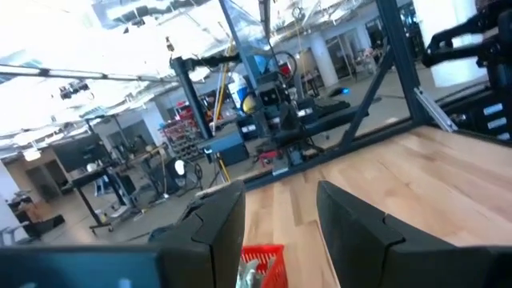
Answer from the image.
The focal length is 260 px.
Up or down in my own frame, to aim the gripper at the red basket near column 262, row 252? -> Down.
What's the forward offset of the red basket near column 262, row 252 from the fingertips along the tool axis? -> Approx. 17.4 centimeters.
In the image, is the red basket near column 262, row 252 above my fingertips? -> No.
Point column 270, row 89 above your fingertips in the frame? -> Yes.
